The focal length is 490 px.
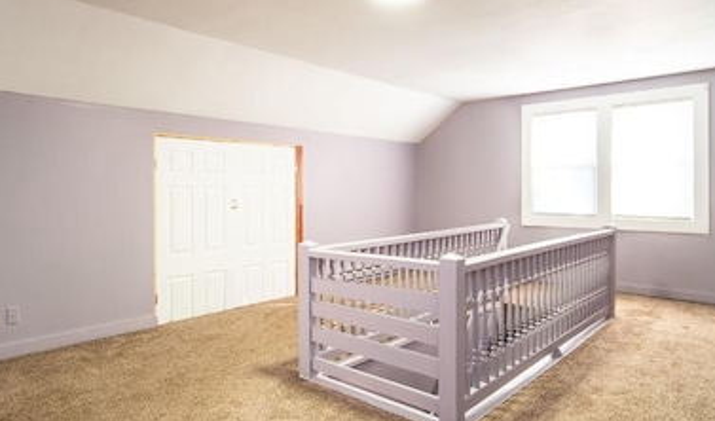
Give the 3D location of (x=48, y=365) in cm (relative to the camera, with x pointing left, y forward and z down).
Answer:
(207, 310, 103)

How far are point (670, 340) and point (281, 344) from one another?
2904 mm

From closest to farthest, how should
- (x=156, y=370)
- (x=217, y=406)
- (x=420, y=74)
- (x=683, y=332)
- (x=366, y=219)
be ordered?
(x=217, y=406)
(x=156, y=370)
(x=683, y=332)
(x=420, y=74)
(x=366, y=219)

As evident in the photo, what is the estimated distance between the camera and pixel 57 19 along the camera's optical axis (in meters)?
2.92

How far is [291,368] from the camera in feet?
10.3

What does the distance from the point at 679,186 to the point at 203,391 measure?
4.95 m

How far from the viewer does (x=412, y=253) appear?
3811 millimetres

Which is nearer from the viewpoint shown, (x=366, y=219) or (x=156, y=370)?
(x=156, y=370)

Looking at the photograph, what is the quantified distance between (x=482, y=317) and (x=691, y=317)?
297 cm

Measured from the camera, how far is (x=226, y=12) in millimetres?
3074

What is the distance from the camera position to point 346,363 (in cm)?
302

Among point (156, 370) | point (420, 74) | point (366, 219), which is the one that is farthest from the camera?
point (366, 219)

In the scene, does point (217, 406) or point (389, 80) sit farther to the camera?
point (389, 80)

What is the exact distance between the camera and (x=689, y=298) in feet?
16.9

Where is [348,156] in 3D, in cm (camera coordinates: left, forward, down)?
(14, 593, -66)

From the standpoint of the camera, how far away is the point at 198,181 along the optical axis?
443 cm

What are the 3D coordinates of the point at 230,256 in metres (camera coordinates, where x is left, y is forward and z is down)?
(1.27, 4.70, 0.45)

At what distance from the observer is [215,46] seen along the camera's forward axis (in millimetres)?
3721

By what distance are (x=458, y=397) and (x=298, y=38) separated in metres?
2.73

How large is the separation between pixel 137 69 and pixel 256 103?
48.9 inches

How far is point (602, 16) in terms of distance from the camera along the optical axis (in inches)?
132

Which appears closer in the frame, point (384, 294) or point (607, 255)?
point (384, 294)

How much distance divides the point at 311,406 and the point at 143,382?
1097mm
